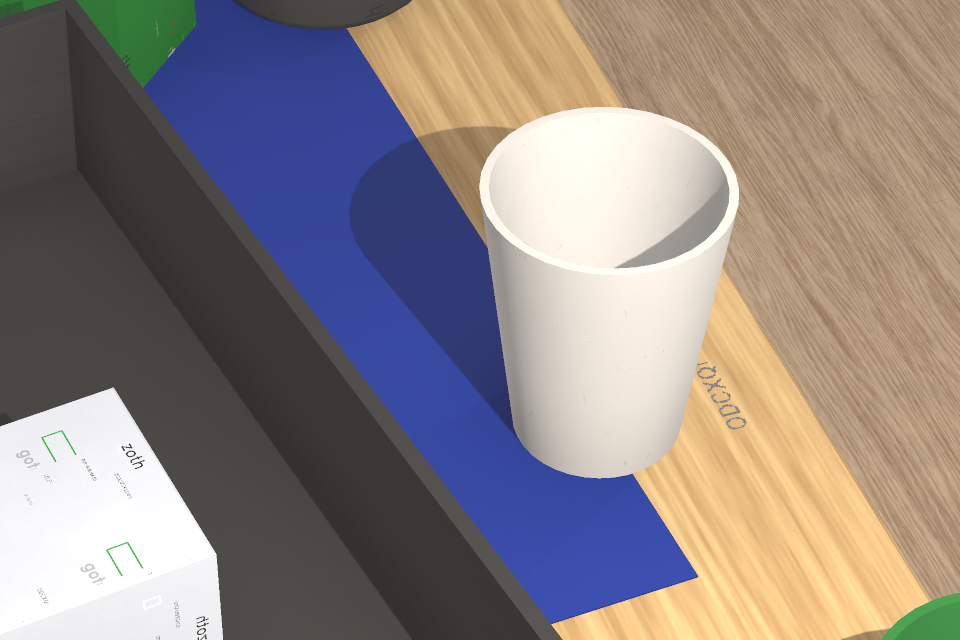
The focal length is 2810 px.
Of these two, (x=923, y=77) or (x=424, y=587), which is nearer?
(x=424, y=587)

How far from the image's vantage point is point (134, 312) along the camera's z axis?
3.198 ft

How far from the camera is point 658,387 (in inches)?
35.20

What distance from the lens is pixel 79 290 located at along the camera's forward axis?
983 millimetres

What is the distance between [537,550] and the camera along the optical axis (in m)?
0.90

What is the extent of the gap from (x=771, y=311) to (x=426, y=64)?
1.01m

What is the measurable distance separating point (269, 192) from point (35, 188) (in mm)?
85

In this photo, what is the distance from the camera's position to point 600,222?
36.50 inches

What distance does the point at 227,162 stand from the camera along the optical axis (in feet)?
3.41

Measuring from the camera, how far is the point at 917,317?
81.21 inches

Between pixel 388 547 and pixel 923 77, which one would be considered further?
pixel 923 77

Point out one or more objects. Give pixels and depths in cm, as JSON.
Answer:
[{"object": "cup", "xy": [596, 325], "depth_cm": 86.4}]

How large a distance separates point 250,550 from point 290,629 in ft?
0.12

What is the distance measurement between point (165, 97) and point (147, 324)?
129mm

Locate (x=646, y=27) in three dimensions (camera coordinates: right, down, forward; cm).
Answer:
(13.7, -24.1, 231.6)

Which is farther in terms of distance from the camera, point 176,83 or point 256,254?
point 176,83

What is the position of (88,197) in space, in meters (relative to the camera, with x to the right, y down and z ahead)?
(-0.142, -0.044, 1.019)

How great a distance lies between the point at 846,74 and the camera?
2273mm
